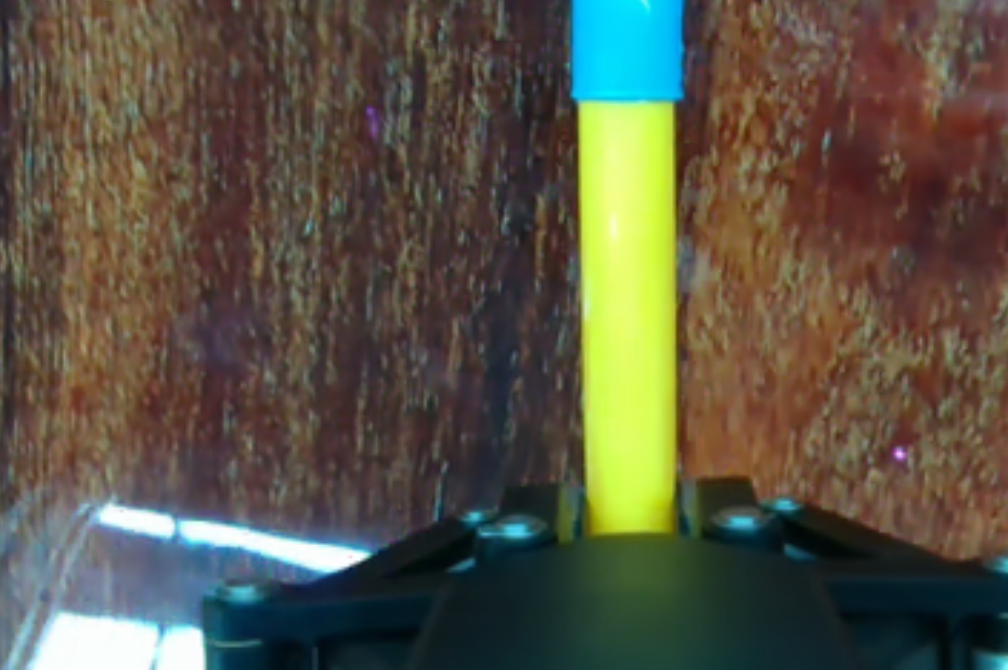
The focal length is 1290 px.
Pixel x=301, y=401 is 0.0 cm above the work surface.
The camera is 29.2 cm above the work surface.
